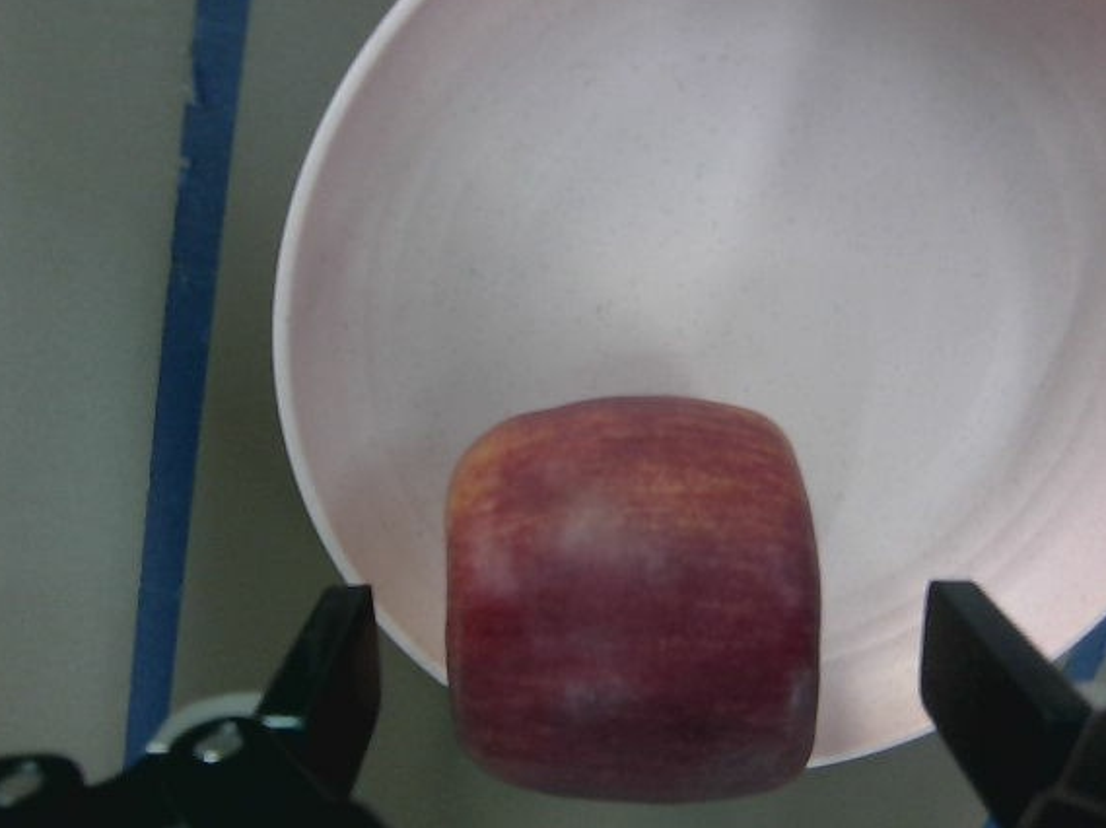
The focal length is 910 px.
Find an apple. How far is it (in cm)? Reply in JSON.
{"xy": [632, 621], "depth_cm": 13.8}
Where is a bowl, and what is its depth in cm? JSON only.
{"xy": [834, 179], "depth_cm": 19.0}
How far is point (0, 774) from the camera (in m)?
0.092
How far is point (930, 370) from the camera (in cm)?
20.8
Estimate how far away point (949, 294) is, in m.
0.201
